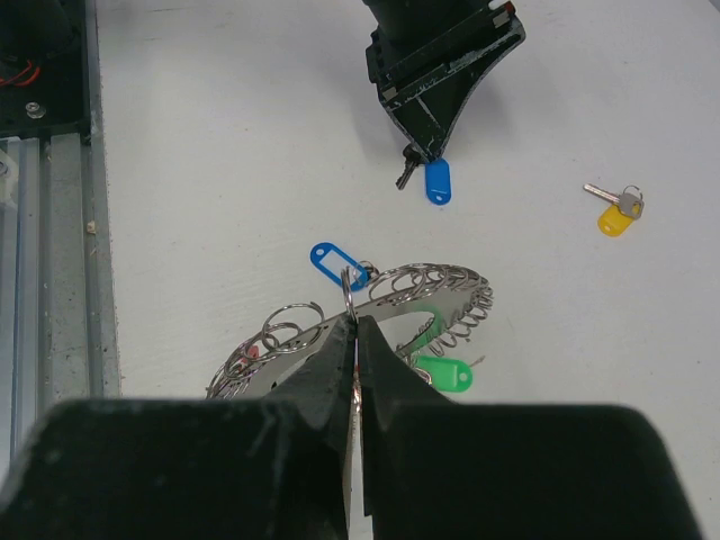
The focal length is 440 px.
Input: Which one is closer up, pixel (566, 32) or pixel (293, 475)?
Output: pixel (293, 475)
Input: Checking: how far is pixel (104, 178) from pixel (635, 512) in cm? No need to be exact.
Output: 39cm
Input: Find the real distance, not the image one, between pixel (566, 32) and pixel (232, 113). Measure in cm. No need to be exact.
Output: 38cm
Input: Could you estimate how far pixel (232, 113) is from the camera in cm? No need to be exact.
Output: 38cm
